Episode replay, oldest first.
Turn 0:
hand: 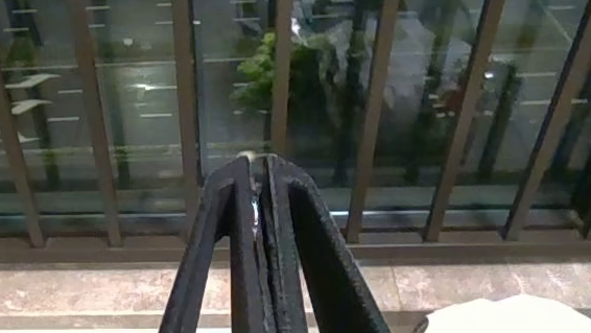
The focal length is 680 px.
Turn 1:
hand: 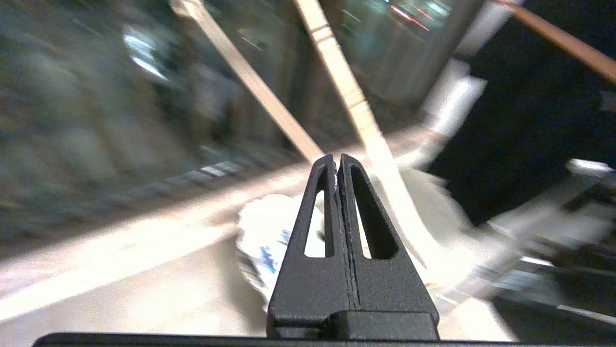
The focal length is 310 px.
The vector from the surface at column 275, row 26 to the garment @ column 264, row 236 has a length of 0.642 m.
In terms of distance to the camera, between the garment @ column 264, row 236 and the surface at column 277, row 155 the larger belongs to the surface at column 277, row 155.
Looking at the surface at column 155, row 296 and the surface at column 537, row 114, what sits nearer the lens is the surface at column 537, row 114.
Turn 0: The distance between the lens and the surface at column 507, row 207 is 1.154 m.
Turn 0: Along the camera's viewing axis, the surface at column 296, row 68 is 0.920 m out.
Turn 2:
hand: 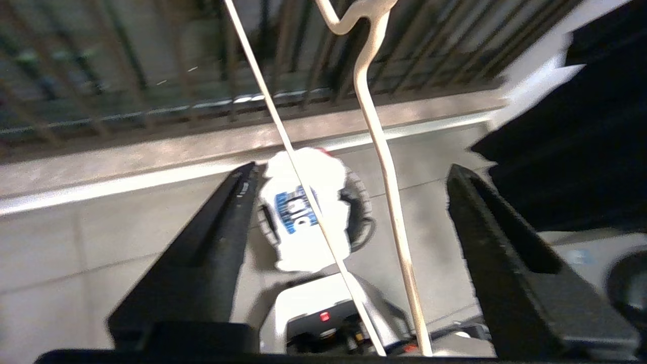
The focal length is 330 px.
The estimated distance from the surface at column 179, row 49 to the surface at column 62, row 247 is 0.911 m.
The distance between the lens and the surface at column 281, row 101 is 1.167 m.
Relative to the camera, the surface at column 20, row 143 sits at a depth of 0.941 m.
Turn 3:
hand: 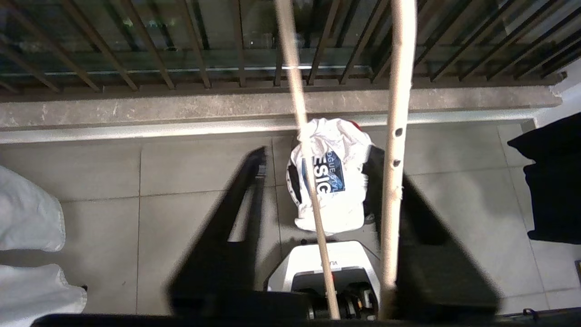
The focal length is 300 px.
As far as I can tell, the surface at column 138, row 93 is 1.070 m from the camera.
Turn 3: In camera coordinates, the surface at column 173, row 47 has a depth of 0.884 m.
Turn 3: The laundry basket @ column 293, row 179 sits 1.024 m from the camera.
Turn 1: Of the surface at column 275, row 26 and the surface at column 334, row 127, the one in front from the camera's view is the surface at column 275, row 26.
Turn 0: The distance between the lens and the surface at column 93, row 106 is 0.913 m.
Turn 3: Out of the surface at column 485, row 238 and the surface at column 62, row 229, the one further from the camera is the surface at column 485, row 238.
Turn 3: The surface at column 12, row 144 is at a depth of 1.265 m.
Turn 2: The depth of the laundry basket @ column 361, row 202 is 1.156 m.
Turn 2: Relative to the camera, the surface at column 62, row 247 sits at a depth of 1.178 m.
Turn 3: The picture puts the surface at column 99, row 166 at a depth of 1.293 m.
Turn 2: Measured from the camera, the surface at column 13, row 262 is 1.133 m away.
